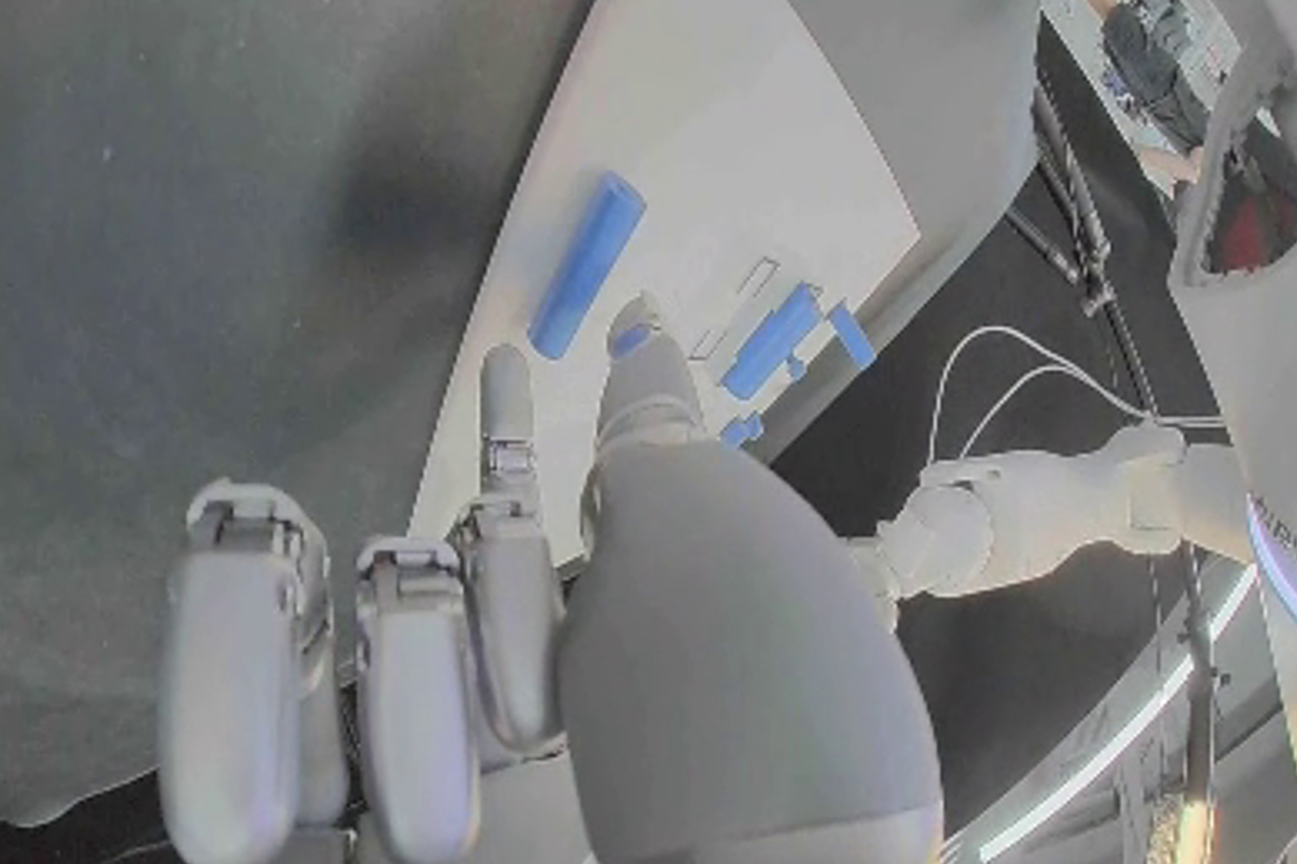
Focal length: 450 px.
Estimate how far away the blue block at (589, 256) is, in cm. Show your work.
Real size: about 5.0 cm
Opposite edges: (541, 354), (626, 184)
Size in the image = sqrt((626 - 541)^2 + (354 - 184)^2) = 190 px
Depth = focal length * real size / size in the image = 450 * 5.0 / 190 = 11.8 cm
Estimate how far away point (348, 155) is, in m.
0.08
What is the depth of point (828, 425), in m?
0.72
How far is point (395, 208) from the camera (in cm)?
9.3
